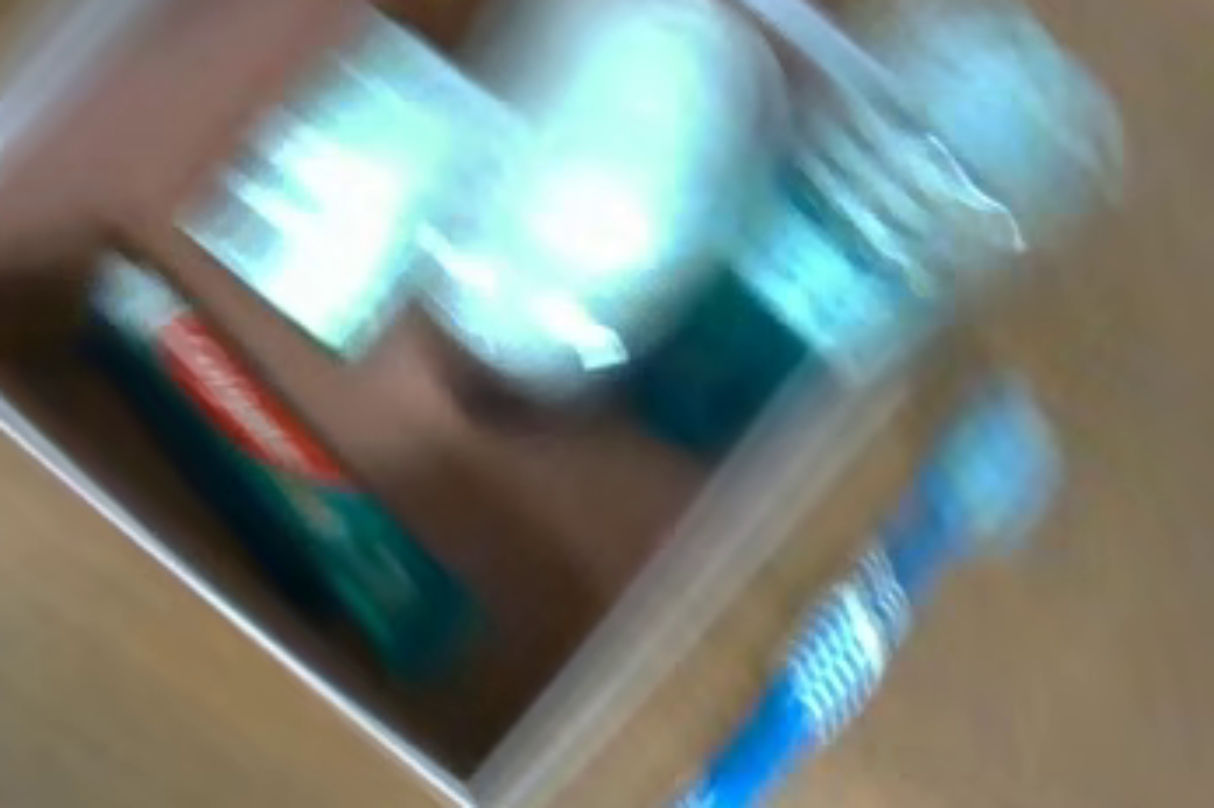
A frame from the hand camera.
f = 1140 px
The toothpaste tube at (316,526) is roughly 3.6cm across.
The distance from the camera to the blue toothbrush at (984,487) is 34.3cm.
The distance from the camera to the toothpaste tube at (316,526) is 32.4cm.
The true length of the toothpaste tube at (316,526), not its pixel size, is 14.8cm.
